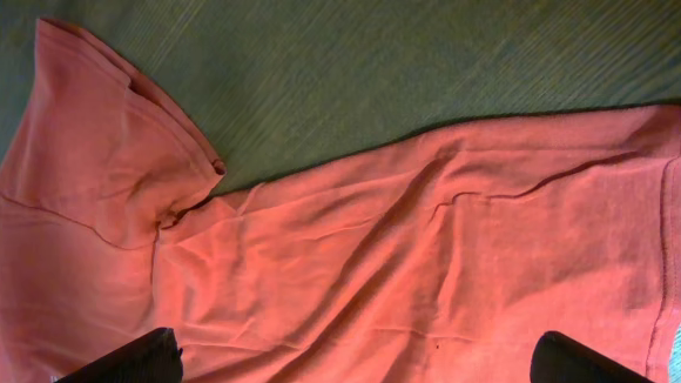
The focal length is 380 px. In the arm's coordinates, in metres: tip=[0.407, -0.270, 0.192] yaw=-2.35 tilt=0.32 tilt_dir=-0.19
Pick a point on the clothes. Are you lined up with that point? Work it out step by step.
Clothes: pixel (431, 259)
Spot straight below the gripper: (405, 215)
Gap right in the image ≈ 0.021 m
Gap up in the image ≈ -0.033 m
Image right, in the arm's axes = (cos(yaw), sin(yaw)) = (cos(-2.35), sin(-2.35)) = (-0.703, -0.711)
Image up, in the arm's axes = (-sin(yaw), cos(yaw)) = (0.711, -0.703)
Move = gap right × image right + gap up × image up = 0.021 × (-0.703, -0.711) + (-0.033) × (0.711, -0.703) = (-0.038, 0.008) m
Target = tip + move = (0.407, -0.270) + (-0.038, 0.008) = (0.369, -0.262) m
Length of the move = √((-0.038)² + 0.008²) = 0.039 m
Lined up (within 0.02 m)? 0.039 ≥ 0.02, so no
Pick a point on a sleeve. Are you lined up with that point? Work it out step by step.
Sleeve: pixel (102, 129)
Spot straight below the gripper: (405, 215)
Gap right in the image ≈ -0.255 m
Gap up in the image ≈ 0.065 m
Image right, in the arm's axes = (cos(yaw), sin(yaw)) = (cos(-2.35), sin(-2.35)) = (-0.703, -0.711)
Image up, in the arm's axes = (-sin(yaw), cos(yaw)) = (0.711, -0.703)
Move = gap right × image right + gap up × image up = -0.255 × (-0.703, -0.711) + 0.065 × (0.711, -0.703) = (0.225, 0.136) m
Target = tip + move = (0.407, -0.270) + (0.225, 0.136) = (0.632, -0.134) m
Length of the move = √(0.225² + 0.136²) = 0.263 m
Lined up (within 0.02 m)? 0.263 ≥ 0.02, so no
